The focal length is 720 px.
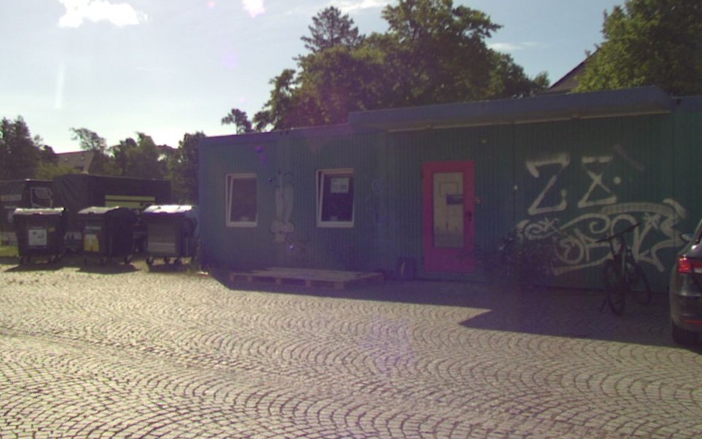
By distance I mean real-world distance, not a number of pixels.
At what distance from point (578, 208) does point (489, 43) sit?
29.4m

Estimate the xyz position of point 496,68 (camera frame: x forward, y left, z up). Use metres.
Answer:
(41.07, -7.96, 8.17)

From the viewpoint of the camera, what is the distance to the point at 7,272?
1798cm

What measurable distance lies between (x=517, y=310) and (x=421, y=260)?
3294 mm

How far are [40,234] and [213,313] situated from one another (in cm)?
967

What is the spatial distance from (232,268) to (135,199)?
23.4 ft

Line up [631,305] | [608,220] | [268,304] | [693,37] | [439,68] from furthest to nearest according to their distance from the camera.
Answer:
[439,68], [693,37], [608,220], [268,304], [631,305]

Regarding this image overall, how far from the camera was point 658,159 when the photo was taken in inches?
466

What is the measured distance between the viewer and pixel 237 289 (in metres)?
13.6

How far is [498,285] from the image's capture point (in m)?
13.0

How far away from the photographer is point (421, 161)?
1379cm

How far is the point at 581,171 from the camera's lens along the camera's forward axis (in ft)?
40.6

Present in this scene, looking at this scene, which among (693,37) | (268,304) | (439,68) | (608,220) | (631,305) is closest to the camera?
(631,305)

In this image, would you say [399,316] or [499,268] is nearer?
[399,316]

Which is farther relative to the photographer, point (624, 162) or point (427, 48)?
point (427, 48)

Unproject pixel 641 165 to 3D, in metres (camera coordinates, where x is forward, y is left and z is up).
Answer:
(11.92, -4.51, 0.84)

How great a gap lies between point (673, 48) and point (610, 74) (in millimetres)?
3149

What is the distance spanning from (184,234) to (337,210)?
12.7ft

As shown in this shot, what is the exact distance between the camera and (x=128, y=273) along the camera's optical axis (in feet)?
57.0

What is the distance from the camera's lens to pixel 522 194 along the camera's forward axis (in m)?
12.9

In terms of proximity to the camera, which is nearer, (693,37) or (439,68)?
(693,37)

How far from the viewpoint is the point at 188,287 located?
14028 millimetres

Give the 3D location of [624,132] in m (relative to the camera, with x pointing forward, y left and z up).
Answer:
(12.05, -4.31, 1.35)
